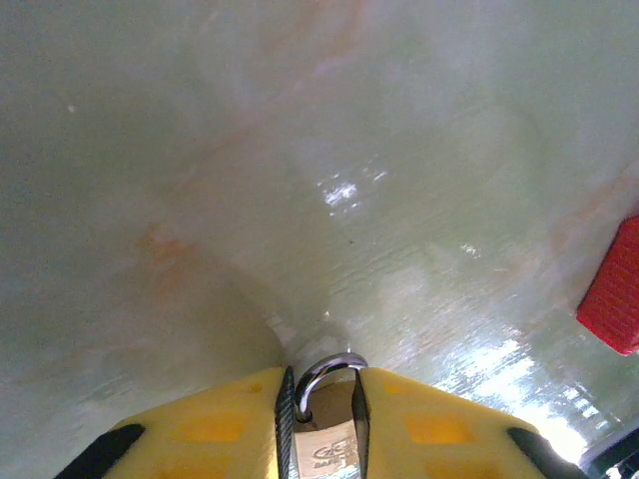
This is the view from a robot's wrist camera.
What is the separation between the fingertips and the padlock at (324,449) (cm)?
2.7 cm.
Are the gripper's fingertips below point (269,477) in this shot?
No.
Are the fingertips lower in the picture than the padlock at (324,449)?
No.
